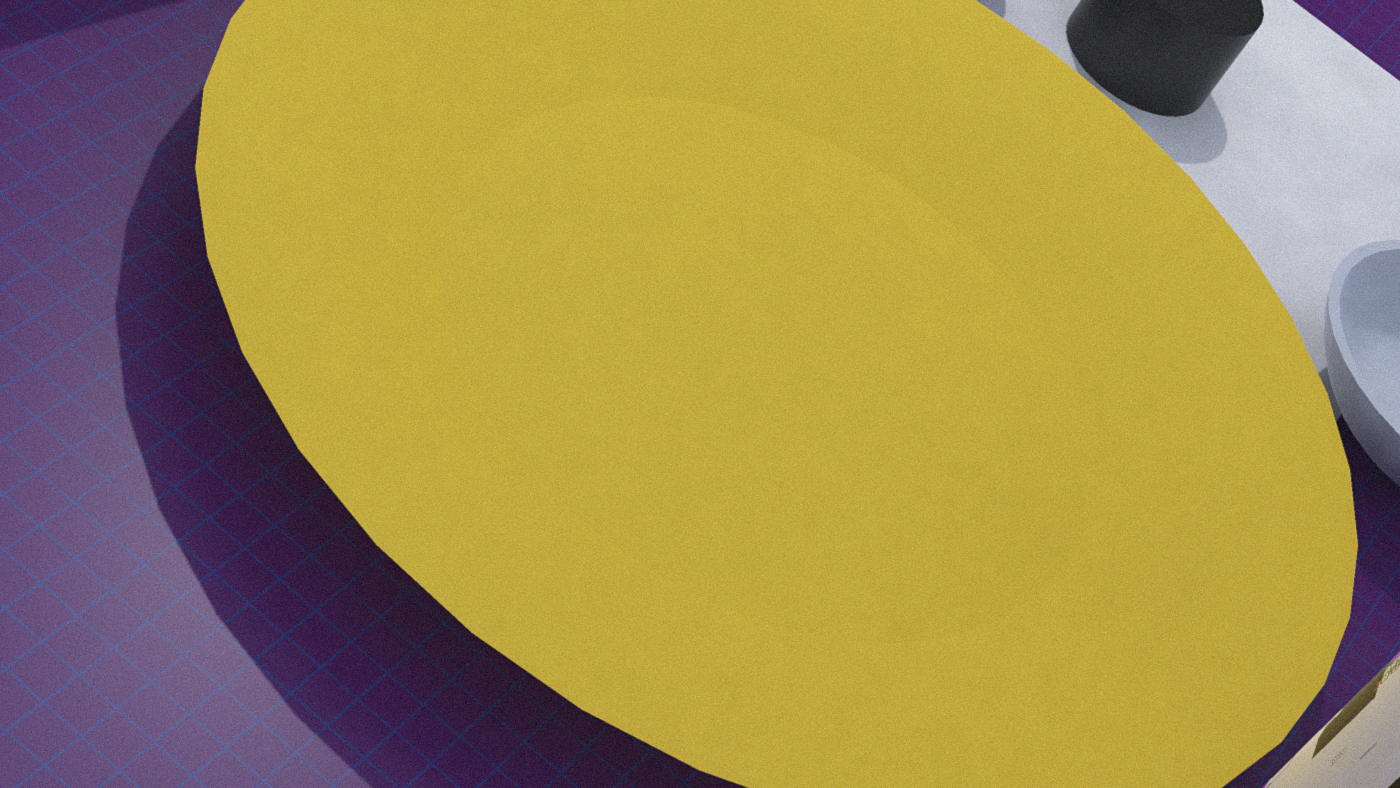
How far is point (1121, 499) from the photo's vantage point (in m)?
0.561

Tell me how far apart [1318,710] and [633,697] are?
0.175 m

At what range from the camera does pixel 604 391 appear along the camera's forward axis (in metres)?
0.521

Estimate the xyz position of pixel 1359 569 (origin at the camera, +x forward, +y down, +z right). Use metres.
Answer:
(0.589, 0.039, 0.148)

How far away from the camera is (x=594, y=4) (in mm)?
590

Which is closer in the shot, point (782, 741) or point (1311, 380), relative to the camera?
point (782, 741)

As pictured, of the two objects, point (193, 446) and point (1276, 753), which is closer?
point (193, 446)

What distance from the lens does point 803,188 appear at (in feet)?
1.933

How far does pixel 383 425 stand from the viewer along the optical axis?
47.6cm

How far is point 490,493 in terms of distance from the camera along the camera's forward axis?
48.4 centimetres

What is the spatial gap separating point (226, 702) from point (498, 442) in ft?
0.271

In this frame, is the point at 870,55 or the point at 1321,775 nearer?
the point at 1321,775

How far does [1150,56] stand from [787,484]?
19.8cm

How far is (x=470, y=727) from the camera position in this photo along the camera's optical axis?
0.459 meters

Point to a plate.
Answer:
[789, 380]

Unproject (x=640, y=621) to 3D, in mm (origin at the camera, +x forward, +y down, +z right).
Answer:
(477, 41, -11)

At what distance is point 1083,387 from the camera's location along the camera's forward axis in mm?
582

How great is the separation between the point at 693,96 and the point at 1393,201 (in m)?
0.212
